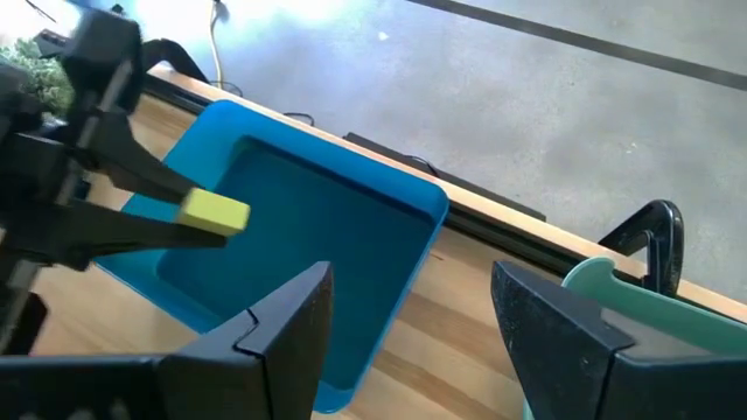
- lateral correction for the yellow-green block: left
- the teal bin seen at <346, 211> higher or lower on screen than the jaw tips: higher
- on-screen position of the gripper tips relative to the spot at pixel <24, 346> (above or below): above
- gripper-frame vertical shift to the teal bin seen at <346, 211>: 77 mm down
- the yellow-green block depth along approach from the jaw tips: 99 mm
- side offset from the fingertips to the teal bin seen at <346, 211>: 44 mm left
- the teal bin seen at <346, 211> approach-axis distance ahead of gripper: 257 mm
